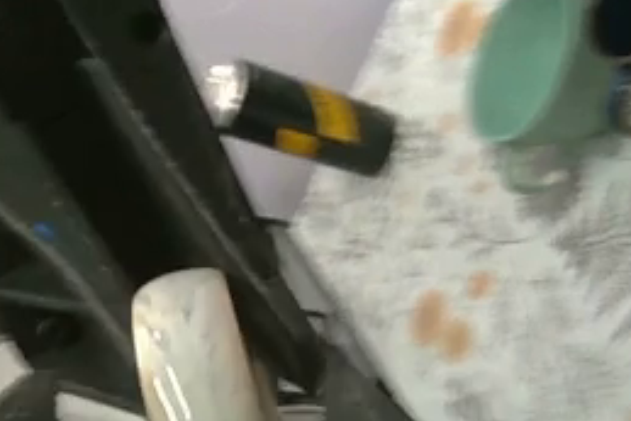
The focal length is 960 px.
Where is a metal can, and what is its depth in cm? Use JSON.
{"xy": [261, 105], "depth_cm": 68.5}
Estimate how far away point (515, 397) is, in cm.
53.5
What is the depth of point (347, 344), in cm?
72.3
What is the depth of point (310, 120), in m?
0.702
